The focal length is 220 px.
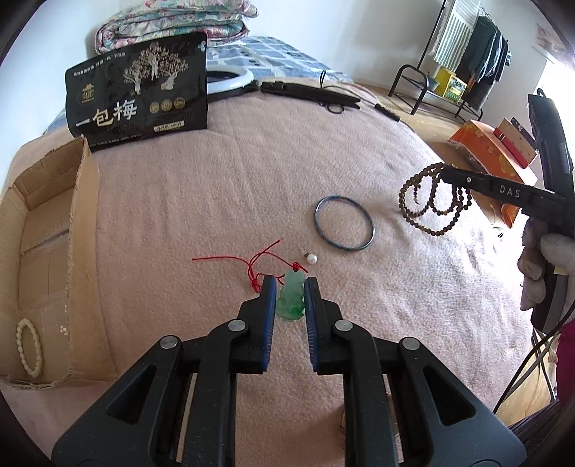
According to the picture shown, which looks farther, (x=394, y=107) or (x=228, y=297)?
(x=394, y=107)

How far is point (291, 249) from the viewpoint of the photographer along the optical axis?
203 mm

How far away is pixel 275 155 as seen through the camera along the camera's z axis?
278mm

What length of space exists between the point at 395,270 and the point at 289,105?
1.118ft

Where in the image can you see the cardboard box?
(54, 223)

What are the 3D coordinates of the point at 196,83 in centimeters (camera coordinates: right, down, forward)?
(-12.4, -19.4, 23.8)

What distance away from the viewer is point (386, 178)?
0.292 meters

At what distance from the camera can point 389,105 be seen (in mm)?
1429

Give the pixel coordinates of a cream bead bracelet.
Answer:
(27,347)

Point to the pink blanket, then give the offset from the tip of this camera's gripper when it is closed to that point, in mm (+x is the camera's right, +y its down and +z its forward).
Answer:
(251, 172), offset (-42, -97, 121)

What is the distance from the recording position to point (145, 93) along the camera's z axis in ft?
0.722

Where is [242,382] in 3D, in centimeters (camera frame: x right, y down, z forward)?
(-3.4, 11.5, 13.2)

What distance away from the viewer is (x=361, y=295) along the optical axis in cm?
18.8

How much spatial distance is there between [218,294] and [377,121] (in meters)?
0.445

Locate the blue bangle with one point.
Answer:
(343,227)

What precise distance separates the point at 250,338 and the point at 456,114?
3.340 metres

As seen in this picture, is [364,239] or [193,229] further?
[364,239]

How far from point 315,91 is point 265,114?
137mm

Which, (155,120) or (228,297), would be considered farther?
(155,120)

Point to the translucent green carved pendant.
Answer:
(292, 300)

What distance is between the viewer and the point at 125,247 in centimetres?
17.1

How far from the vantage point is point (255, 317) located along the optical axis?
0.261ft
